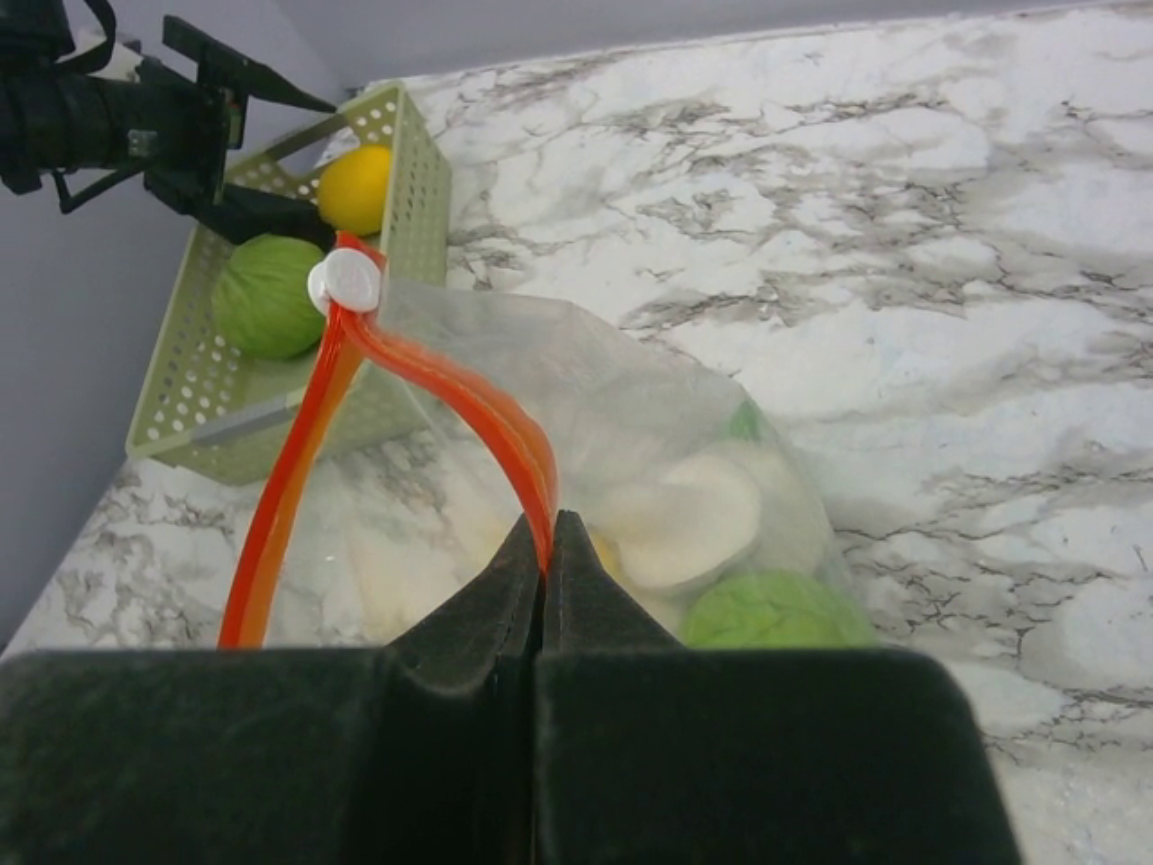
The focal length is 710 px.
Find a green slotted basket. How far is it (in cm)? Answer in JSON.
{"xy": [229, 442], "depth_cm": 46.8}
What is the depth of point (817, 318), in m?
0.401
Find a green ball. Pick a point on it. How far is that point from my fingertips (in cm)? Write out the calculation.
Where the fingertips would meet: at (552, 530), depth ≈ 14.9 cm
Green ball: at (265, 316), depth ≈ 51.6 cm
Forward = object depth − fingertip depth = 51.6 − 14.9 = 36.7 cm
Right of the fingertips ≈ -22.5 cm
Down from the fingertips ≈ -10.8 cm
Distance = √(forward² + right² + down²) = √(36.7² + (-22.5)² + (-10.8)²) = 44.4 cm
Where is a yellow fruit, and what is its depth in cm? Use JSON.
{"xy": [354, 181], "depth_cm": 56.6}
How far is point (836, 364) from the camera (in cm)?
38.4
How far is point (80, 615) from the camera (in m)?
0.553
